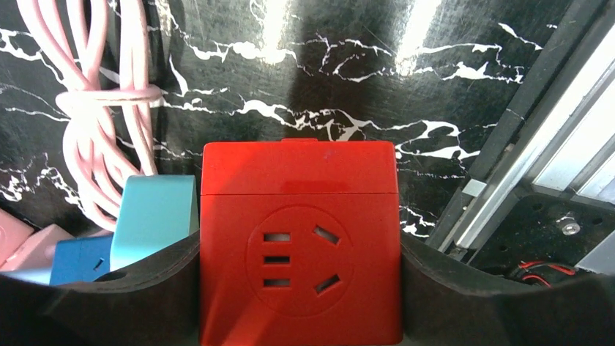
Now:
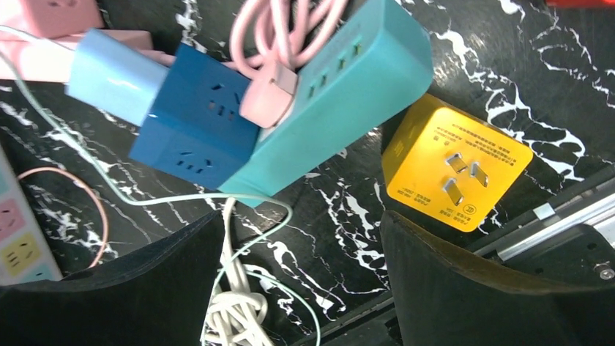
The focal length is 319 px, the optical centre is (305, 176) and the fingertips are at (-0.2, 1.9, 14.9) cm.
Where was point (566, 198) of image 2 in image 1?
[488, 166]
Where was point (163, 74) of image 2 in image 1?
[50, 273]
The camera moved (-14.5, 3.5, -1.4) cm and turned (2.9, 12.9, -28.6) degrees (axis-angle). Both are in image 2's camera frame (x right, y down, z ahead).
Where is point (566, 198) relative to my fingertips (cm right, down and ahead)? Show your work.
Match in image 1: (488, 166)
Lens distortion: small
Corrected for the turn = (488, 166) rotated by (-2.9, -12.9, 28.6) degrees = (386, 246)
Parallax in x = 386 - 566 = -180 px
Pixels from centre = 386 - 305 = 81 px
Depth = (focal length * move right - pixels from centre * move ahead) / parallax = (319 * (-14.5) - 81 * (-1.4)) / (-180) = (-4625.5 - (-113.4)) / (-180) = -4512.1 / (-180) = 25.1 cm
Right of the camera: about 20.8 cm
Down from the camera: about 1.7 cm
From the fingertips = (right, down, depth) - fingertips = (20.8, 1.7, 25.1) - (-0.2, 1.9, 14.9) = (21.0, -0.2, 10.2) cm
Is that point where the fingertips would close? no
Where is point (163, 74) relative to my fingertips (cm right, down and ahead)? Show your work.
Match in image 1: (50, 273)
Lens distortion: small
Corrected for the turn = (50, 273) rotated by (-2.9, -12.9, 28.6) degrees = (-124, 126)
Parallax in x = -124 - 163 = -287 px
Pixels from centre = -124 - 305 = -429 px
Depth = (focal length * move right - pixels from centre * move ahead) / parallax = (319 * (-14.5) - (-429) * (-1.4)) / (-287) = (-4625.5 - 600.6) / (-287) = -5226.1 / (-287) = 18.2 cm
Right of the camera = (x - centre x) * depth / focal length = (163 - 305) * 18.2 / 319 = -8.1 cm
Down from the camera = (y - centre y) * depth / focal length = (74 - 176) * 18.2 / 319 = -5.8 cm
From the fingertips = (right, down, depth) - fingertips = (-8.1, -5.8, 18.2) - (-0.2, 1.9, 14.9) = (-7.9, -7.7, 3.3) cm
Is that point where the fingertips would close? no
